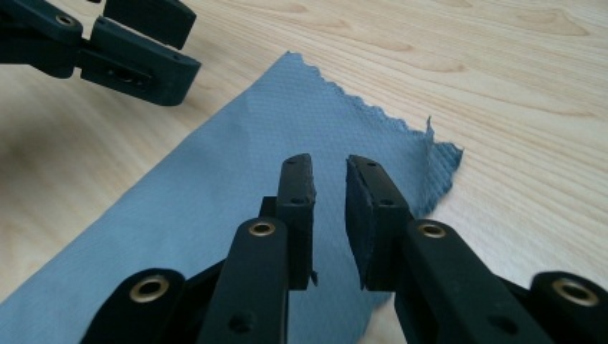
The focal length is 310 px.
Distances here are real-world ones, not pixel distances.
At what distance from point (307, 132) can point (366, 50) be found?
72 millimetres

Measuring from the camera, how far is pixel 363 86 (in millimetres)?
180

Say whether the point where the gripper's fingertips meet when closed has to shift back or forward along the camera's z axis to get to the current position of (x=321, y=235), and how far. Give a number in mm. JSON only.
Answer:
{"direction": "forward", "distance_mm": 25}

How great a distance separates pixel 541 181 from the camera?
0.138 m

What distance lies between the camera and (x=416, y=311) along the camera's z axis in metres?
0.066

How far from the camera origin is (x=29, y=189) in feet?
0.567

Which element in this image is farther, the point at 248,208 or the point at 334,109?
the point at 334,109

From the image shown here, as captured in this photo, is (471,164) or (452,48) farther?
(452,48)

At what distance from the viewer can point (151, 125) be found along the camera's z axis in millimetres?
186

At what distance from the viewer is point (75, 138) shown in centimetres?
18.9

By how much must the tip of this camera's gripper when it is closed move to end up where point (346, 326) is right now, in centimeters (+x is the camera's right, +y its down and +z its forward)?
(0.8, 5.1, 0.6)

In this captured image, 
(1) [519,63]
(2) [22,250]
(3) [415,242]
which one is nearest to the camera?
(3) [415,242]

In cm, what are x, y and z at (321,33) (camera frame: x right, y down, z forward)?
(1.3, -9.4, 20.9)

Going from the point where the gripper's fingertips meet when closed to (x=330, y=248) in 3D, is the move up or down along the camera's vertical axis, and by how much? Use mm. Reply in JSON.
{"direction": "down", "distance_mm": 25}

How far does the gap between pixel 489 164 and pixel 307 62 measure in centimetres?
12.0

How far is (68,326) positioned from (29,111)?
6.09 inches

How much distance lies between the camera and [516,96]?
0.536 ft

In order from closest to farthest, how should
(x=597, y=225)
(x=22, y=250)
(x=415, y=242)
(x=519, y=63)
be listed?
(x=415, y=242), (x=597, y=225), (x=22, y=250), (x=519, y=63)

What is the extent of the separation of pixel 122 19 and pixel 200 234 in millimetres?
116

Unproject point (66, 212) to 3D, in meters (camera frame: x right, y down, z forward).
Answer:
(-0.124, 0.021, 0.162)

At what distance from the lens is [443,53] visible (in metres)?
0.186

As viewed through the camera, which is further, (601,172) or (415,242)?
(601,172)

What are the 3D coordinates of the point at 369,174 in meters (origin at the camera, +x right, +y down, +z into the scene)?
(0.018, 0.000, 0.086)

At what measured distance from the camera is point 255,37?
21.6 centimetres

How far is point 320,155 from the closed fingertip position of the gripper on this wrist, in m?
0.050

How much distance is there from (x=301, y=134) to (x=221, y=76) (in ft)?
0.242

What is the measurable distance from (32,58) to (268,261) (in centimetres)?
10.6
